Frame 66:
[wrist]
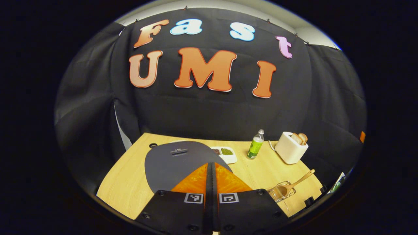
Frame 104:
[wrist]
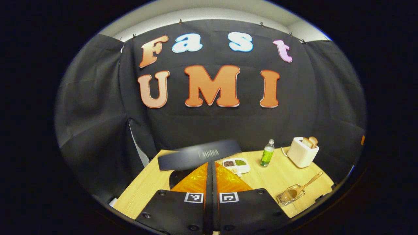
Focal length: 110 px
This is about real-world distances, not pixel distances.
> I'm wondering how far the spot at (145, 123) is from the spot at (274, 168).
around 116.1 centimetres
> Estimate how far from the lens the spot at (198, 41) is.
around 57.9 centimetres
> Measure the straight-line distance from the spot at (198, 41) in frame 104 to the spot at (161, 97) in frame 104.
around 58.1 centimetres
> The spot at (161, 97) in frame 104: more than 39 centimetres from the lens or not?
yes
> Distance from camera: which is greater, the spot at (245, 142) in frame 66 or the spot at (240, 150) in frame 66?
the spot at (245, 142) in frame 66
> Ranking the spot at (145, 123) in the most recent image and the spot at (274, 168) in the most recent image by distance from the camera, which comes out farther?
the spot at (145, 123) in the most recent image
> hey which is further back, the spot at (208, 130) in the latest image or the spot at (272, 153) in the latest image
the spot at (208, 130) in the latest image
